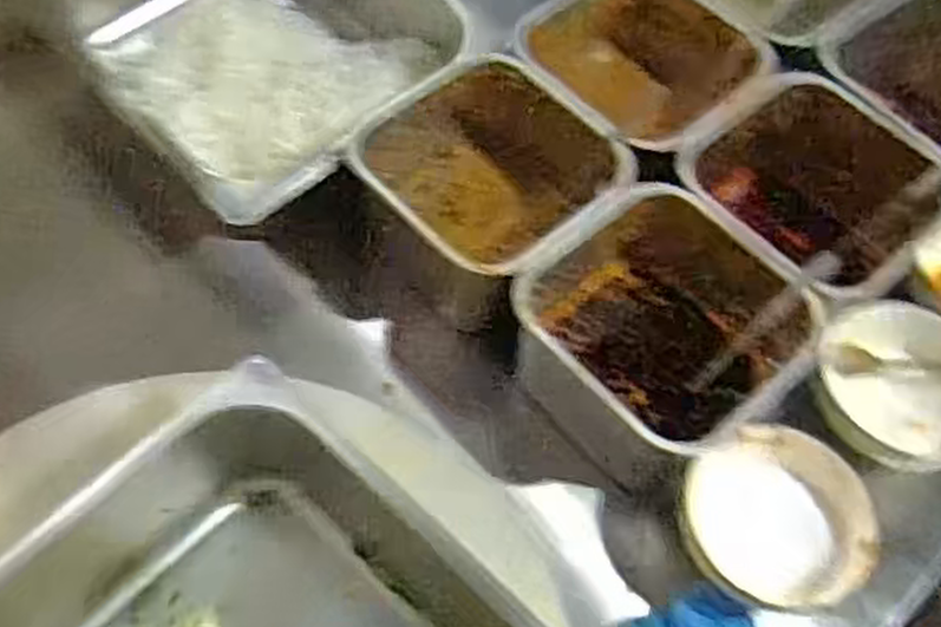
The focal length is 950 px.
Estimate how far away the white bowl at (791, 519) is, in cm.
60.1
